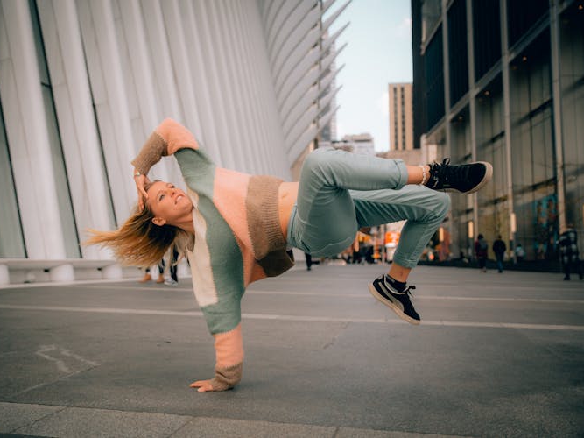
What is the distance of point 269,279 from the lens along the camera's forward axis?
15293mm

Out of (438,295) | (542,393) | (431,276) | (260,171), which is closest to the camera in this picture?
(542,393)

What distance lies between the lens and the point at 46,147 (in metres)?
12.7

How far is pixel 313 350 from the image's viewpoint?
13.1 feet

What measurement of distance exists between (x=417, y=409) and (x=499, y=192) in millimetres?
34222

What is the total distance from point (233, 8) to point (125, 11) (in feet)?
49.3

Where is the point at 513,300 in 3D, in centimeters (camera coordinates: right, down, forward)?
(339, 125, 814)

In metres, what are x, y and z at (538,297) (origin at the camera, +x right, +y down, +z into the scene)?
(4.04, 1.29, 8.76)

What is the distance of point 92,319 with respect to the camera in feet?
18.8

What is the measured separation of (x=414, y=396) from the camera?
2.70 metres

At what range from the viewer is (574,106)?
2285 cm

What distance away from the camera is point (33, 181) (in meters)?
12.6

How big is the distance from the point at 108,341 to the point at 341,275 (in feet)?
51.2

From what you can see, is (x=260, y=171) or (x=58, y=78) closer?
(x=58, y=78)

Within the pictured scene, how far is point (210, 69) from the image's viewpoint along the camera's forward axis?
81.8ft

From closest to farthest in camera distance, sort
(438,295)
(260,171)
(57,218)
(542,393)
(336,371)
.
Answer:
(542,393)
(336,371)
(438,295)
(57,218)
(260,171)

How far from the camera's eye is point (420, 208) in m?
3.00

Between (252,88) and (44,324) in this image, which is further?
(252,88)

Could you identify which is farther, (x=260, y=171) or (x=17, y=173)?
(x=260, y=171)

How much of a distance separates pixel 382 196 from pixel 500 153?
34231 millimetres

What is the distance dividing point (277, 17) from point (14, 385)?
163ft

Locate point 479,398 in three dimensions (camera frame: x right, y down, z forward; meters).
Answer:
(0.94, 0.89, 2.66)

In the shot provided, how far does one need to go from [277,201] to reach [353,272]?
2062cm
